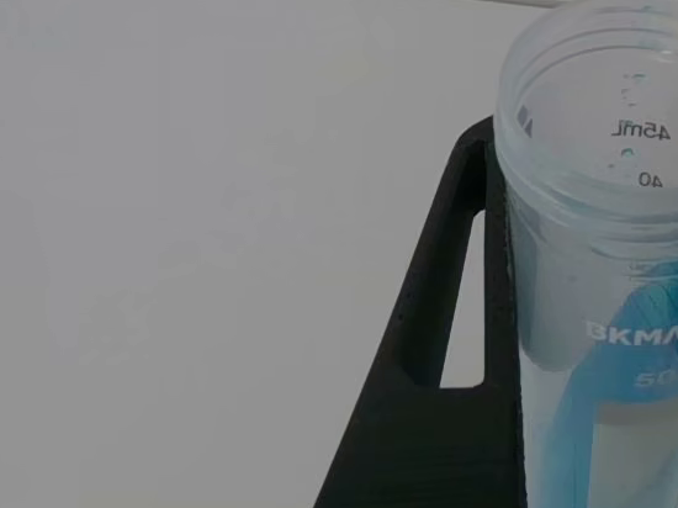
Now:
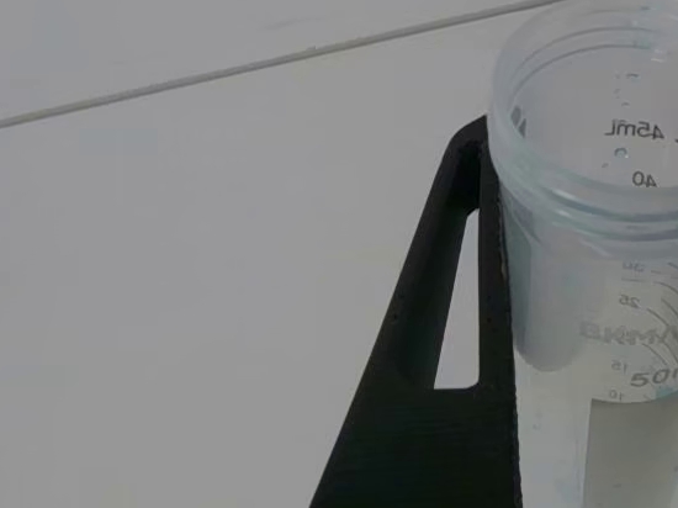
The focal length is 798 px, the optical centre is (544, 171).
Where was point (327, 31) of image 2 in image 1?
out of view
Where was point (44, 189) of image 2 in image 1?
out of view
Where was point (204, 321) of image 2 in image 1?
out of view
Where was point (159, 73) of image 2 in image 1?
out of view
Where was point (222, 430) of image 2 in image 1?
out of view
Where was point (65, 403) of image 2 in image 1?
out of view
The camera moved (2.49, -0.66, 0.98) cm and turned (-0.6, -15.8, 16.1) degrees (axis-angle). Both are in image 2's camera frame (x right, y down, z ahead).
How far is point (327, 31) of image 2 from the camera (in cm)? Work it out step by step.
Match in image 1: out of view, so can't triangulate
Depth: about 43.3 cm
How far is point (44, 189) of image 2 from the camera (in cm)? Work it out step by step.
Match in image 1: out of view, so can't triangulate
Depth: about 42.6 cm
